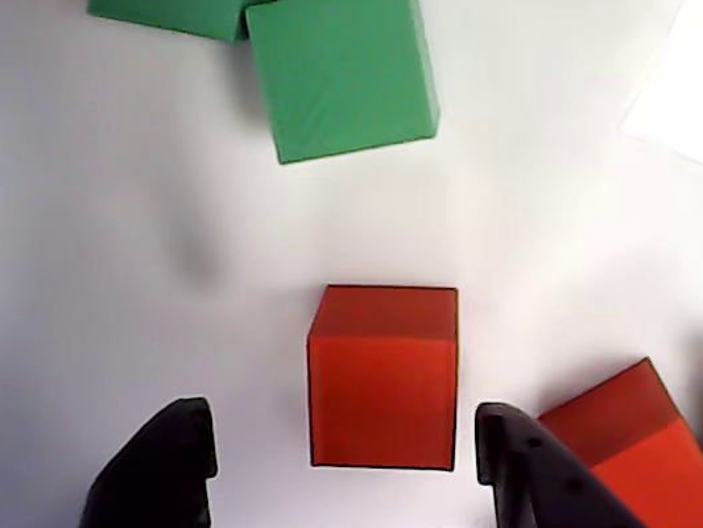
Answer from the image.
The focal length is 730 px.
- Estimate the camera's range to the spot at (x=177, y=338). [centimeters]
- 12.5 cm.
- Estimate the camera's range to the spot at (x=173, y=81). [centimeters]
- 11.3 cm.
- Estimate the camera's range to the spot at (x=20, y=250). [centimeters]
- 12.3 cm.
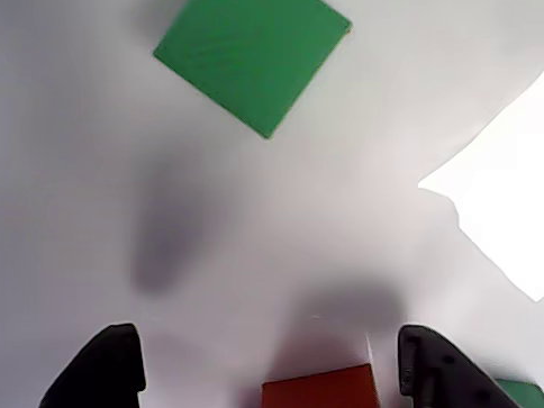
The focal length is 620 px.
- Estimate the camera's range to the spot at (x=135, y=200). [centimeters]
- 11.7 cm.
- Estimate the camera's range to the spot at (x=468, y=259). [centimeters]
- 11.2 cm.
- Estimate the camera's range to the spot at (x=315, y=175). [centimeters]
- 11.3 cm.
